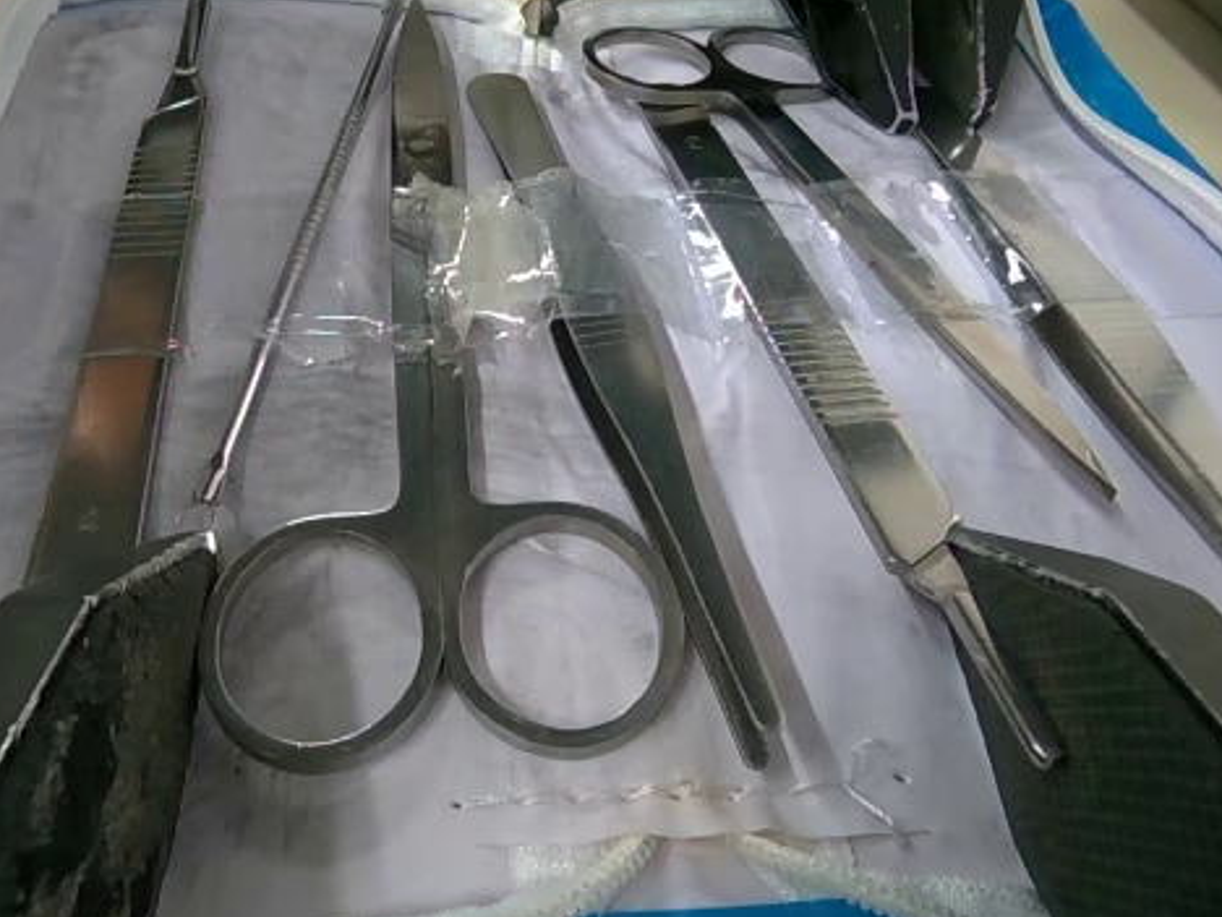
Q1. Let's figure out how wide the handle at column 322, row 531 is.
[1] 2 cm
[2] 1 cm
A1. [1] 2 cm

Q2. Tell me the distance between the camera and the handle at column 322, row 531.
[1] 20 cm
[2] 38 cm
[3] 5 cm
[4] 10 cm
A2. [4] 10 cm

